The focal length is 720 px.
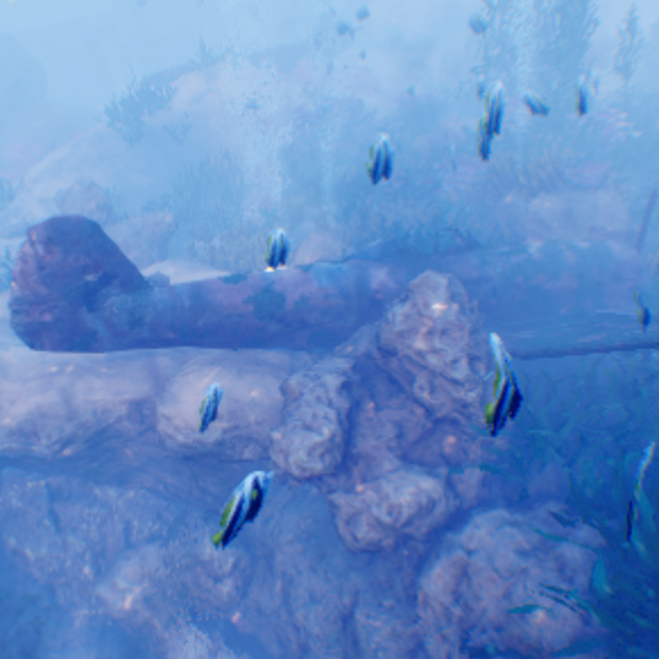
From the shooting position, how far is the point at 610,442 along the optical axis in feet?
33.5

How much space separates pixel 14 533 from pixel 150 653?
3.33 meters

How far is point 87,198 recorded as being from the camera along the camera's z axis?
17953mm

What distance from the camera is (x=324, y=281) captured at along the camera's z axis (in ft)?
37.7

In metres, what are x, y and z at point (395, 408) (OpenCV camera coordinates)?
(0.81, 1.11, 10.27)

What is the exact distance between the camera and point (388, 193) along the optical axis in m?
19.5

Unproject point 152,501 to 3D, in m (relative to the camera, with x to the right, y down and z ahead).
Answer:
(-3.27, 3.16, 12.77)

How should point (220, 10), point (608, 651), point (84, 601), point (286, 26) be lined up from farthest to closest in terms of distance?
point (220, 10)
point (286, 26)
point (84, 601)
point (608, 651)

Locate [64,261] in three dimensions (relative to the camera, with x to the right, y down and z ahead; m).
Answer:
(-3.72, -0.94, 9.64)

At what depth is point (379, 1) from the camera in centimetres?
4456

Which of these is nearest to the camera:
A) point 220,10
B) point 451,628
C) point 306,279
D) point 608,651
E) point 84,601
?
point 608,651

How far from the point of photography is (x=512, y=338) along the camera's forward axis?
11.5m

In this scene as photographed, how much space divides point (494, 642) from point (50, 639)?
8.31 m

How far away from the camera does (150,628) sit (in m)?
11.9

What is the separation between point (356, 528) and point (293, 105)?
64.0 ft

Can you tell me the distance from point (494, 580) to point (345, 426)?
2.63 meters

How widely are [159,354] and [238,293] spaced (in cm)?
208

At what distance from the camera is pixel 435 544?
880cm

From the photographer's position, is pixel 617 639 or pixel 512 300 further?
pixel 512 300

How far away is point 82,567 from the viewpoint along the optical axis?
12466 millimetres

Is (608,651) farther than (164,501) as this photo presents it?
No

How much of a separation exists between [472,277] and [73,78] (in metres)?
43.3

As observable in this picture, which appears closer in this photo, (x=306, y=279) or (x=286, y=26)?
(x=306, y=279)
